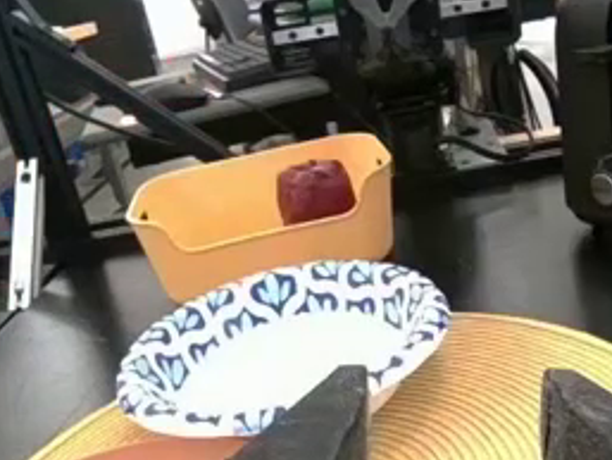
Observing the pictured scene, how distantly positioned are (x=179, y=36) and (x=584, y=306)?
14.624 ft

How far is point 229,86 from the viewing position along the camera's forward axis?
47.89 inches

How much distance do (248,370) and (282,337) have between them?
1.54 inches

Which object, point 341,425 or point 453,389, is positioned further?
point 453,389

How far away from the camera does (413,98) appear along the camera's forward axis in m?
0.718

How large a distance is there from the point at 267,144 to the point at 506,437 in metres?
0.835

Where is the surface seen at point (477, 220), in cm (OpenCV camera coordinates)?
(14.9, -0.8, 65.5)

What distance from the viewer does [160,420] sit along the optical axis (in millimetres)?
363

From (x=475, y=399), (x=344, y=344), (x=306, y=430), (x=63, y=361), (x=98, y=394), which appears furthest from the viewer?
(x=63, y=361)

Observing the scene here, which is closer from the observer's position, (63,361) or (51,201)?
(63,361)

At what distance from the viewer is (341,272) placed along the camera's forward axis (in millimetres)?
499

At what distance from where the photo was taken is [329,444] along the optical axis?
3.09 inches

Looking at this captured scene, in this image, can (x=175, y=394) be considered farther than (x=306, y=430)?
Yes

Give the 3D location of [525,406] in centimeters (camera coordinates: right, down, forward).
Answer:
(11.2, 9.0, 38.1)

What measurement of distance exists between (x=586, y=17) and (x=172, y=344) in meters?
0.333

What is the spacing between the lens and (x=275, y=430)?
84mm

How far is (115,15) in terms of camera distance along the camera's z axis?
13.674ft

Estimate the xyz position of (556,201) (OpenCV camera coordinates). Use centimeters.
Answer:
(21.9, -2.5, 65.6)

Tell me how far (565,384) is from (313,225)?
48.2cm

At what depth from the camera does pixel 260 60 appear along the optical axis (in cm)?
127.3

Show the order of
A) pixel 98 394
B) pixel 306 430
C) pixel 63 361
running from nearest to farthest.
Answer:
1. pixel 306 430
2. pixel 98 394
3. pixel 63 361

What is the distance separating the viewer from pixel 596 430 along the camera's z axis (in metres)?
0.079

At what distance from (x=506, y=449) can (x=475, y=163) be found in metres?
0.437
